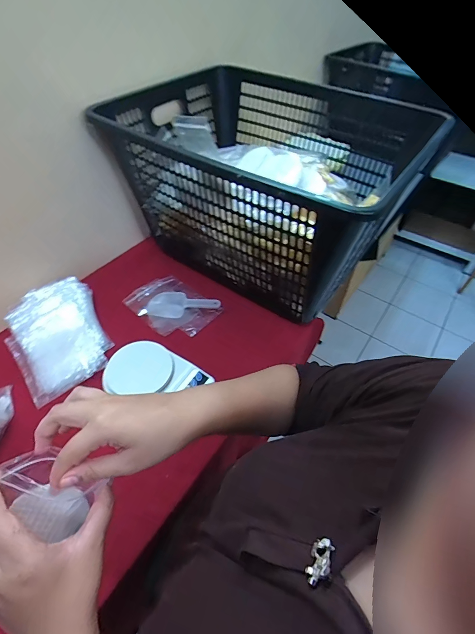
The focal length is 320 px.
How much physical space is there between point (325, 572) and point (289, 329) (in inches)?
20.61

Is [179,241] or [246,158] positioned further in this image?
[179,241]

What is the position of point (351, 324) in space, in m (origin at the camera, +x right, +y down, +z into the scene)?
(0.644, 0.040, 1.839)

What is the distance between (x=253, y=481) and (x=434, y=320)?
2.034m

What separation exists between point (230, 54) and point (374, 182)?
56.2 cm

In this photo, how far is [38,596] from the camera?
225 millimetres

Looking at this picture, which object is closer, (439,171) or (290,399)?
(290,399)

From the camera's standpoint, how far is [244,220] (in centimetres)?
52.7

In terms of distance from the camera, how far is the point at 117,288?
742 millimetres

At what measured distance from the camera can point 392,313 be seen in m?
1.946

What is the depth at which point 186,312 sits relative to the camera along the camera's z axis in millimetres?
709

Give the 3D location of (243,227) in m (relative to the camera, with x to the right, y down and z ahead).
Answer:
(0.010, -0.149, 0.541)

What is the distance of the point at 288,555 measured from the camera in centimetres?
20.6

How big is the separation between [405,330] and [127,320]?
1724 mm

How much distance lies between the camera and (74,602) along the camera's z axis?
235 millimetres

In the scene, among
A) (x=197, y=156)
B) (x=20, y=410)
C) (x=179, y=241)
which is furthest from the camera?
(x=179, y=241)

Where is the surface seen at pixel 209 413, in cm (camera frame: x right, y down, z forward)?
(-2.7, 9.2, 31.1)

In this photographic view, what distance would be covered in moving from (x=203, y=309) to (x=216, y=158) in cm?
31.2

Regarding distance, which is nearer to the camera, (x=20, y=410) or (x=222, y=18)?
(x=20, y=410)

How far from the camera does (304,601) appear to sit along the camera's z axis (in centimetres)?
17.7

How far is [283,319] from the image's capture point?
0.698m

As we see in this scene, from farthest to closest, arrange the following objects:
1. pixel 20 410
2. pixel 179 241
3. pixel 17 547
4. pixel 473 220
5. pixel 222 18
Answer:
pixel 473 220, pixel 222 18, pixel 179 241, pixel 20 410, pixel 17 547
